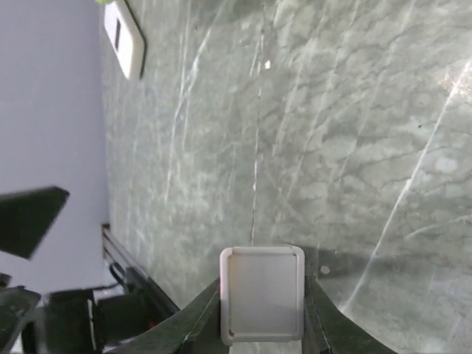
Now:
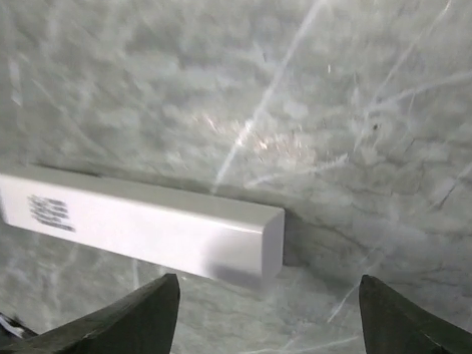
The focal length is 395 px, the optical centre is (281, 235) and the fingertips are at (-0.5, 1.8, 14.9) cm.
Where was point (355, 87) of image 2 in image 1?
out of view
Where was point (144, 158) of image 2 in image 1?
[328, 221]
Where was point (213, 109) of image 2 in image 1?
[380, 175]
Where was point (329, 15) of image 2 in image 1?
[470, 82]
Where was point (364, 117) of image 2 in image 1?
out of view
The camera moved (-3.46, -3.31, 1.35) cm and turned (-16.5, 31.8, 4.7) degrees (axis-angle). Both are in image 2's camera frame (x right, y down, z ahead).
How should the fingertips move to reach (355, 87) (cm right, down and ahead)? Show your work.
Match in image 1: out of view, so can't triangulate
Depth ≈ 13.8 cm
Right of the camera = (x − centre x) × depth / focal length = (355 − 281) × 13.8 / 395 = 2.6 cm
Down from the camera = (y − centre y) × depth / focal length = (87 − 235) × 13.8 / 395 = -5.2 cm
From the fingertips = (right, down, depth) − fingertips = (2.6, -5.2, 13.8) − (-0.5, 1.8, 14.9) = (3.1, -7.0, -1.1) cm
Between the fingers? no
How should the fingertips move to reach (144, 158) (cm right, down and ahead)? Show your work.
Match in image 1: (328, 221)
Lens distortion: small
With the camera's turn undone = (328, 221) rotated by (16.5, -31.8, -4.7) degrees = (84, 98)
Disparity in x = 84 − 144 = -60 px
Pixels from centre = 84 − 281 = -197 px
Depth = (focal length × move right − pixels from centre × move ahead) / disparity = (395 × (-3.46) − (-197) × 1.35) / (-60) = (-1366.7 − (-265.95)) / (-60) = -1100.75 / (-60) = 18.3 cm
Right of the camera = (x − centre x) × depth / focal length = (144 − 281) × 18.3 / 395 = -6.3 cm
Down from the camera = (y − centre y) × depth / focal length = (158 − 235) × 18.3 / 395 = -3.6 cm
From the fingertips = (right, down, depth) − fingertips = (-6.3, -3.6, 18.3) − (-0.5, 1.8, 14.9) = (-5.8, -5.4, 3.4) cm
Between the fingers? no
